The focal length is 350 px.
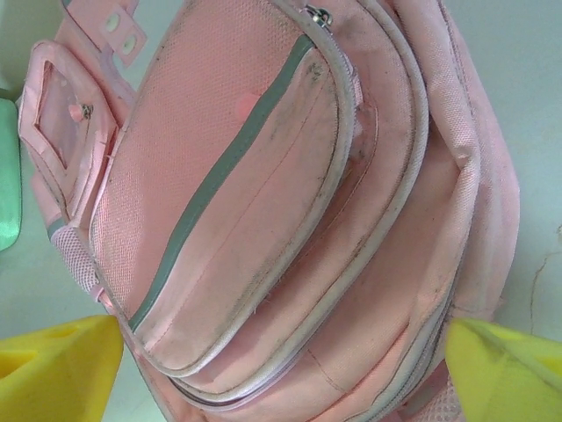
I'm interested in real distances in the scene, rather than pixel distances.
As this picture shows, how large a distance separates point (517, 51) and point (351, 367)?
0.669 ft

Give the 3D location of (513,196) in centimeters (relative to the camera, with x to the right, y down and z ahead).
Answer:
(11.8, -0.7, 17.2)

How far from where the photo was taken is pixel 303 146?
139 mm

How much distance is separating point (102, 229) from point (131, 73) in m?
0.11

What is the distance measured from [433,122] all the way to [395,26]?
0.143ft

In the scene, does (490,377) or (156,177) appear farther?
(156,177)

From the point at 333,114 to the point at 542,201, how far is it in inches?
5.58

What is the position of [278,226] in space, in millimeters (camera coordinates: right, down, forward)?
(0, 7, 148)

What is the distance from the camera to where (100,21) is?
25.8cm

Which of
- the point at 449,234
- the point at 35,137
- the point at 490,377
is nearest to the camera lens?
the point at 490,377

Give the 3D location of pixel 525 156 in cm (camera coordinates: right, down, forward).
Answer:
(14.1, -3.1, 19.6)

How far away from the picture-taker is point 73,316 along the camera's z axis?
391mm

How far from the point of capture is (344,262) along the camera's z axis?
0.15 meters

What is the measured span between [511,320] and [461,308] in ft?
0.19

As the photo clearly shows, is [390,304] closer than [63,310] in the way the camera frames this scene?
Yes

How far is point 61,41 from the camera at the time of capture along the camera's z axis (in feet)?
0.98

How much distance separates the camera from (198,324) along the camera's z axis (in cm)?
18.5

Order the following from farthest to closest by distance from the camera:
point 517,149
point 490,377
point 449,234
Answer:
1. point 517,149
2. point 449,234
3. point 490,377

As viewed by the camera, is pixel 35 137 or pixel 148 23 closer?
pixel 148 23

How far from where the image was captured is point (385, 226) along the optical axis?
14.1 centimetres

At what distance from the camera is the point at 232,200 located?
6.39 inches

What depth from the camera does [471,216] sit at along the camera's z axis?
0.15 meters

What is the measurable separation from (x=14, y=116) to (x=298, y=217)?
54.4 centimetres
